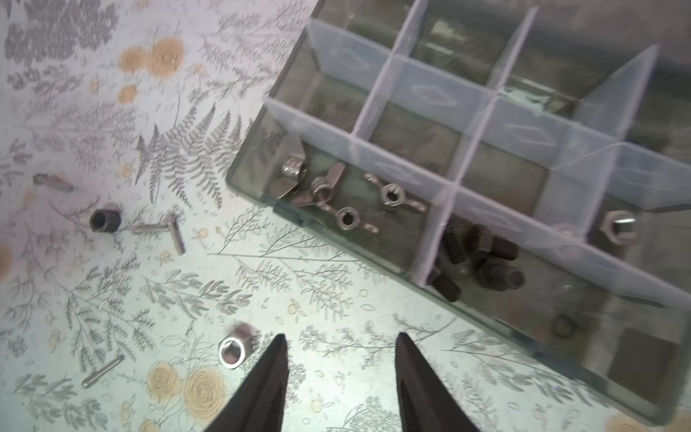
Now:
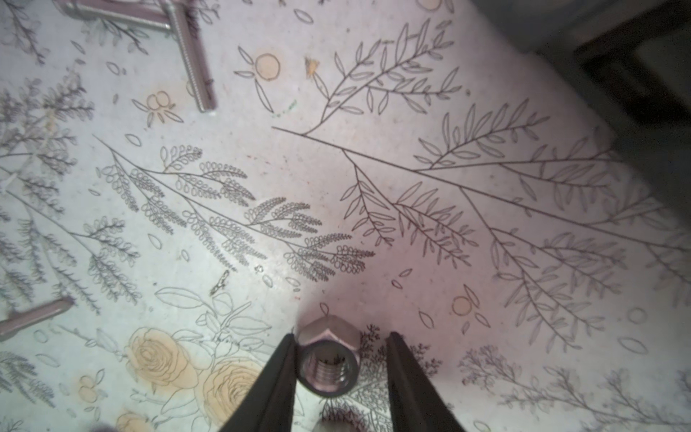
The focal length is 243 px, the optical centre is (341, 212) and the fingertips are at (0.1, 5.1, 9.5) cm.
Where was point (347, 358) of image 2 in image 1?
[240, 347]
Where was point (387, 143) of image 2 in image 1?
[248, 248]
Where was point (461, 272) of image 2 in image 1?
[288, 293]
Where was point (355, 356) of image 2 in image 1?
[243, 346]
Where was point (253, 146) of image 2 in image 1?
[200, 263]
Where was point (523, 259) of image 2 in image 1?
[310, 280]
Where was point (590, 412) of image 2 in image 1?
[364, 348]
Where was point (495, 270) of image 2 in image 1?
[301, 288]
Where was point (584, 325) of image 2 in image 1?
[344, 304]
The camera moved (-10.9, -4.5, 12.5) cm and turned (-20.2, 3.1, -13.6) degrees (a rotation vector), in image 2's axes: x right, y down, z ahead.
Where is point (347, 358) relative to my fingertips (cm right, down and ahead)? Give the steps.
Same point in image 1: (240, 347)
Lens distortion: small
With the camera's turn undone = (240, 347) rotated by (20.2, -3.1, 13.6) degrees = (218, 227)
Disparity in y = 227 − 358 = -131 px
Pixels from centre = 227 − 212 = 15 px
Depth = (focal length × move down − pixels from centre × move ahead) / disparity = (243 × (-4.5) − 15 × 12.5) / (-131) = (-1093.5 − 187.5) / (-131) = -1281 / (-131) = 9.8 cm
Right of the camera ≈ 0.3 cm
Down from the camera ≈ 5.5 cm
Offset = (right, down, depth) − fingertips = (0.3, 5.5, 9.8) − (0.1, 5.1, 9.5) = (0.2, 0.4, 0.3) cm
If I closed now, would that point be between the fingertips? yes
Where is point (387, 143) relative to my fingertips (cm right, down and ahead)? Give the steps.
Same point in image 1: (248, 248)
Lens distortion: small
With the camera's turn undone = (248, 248) rotated by (20.2, -3.1, 13.6) degrees = (234, 136)
Disparity in x = 234 − 387 = -153 px
Pixels from centre = 234 − 341 = -107 px
Depth = (focal length × move right − pixels from centre × move ahead) / disparity = (243 × (-10.9) − (-107) × 12.5) / (-153) = (-2648.7 − (-1337.5)) / (-153) = -1311.2 / (-153) = 8.6 cm
Right of the camera = (x − centre x) × depth / focal length = (387 − 341) × 8.6 / 243 = 1.6 cm
Down from the camera = (y − centre y) × depth / focal length = (143 − 212) × 8.6 / 243 = -2.4 cm
Offset = (right, down, depth) − fingertips = (1.6, -2.4, 8.6) − (0.1, 5.1, 9.5) = (1.5, -7.5, -0.9) cm
If I closed now, would that point be between the fingertips? no
